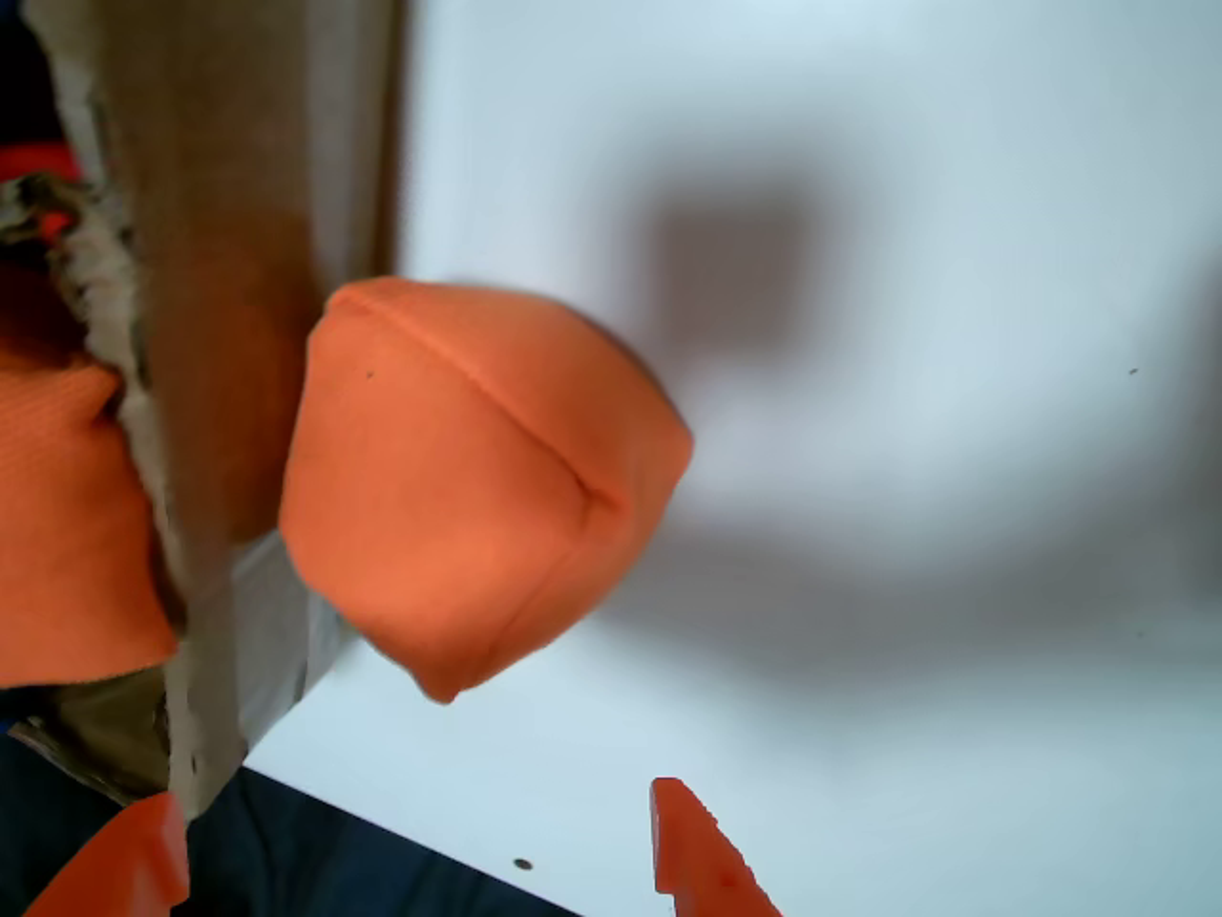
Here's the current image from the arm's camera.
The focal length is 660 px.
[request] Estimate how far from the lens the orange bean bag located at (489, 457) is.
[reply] Approx. 3.3 inches
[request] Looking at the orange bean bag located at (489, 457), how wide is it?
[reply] Approx. 2.2 inches
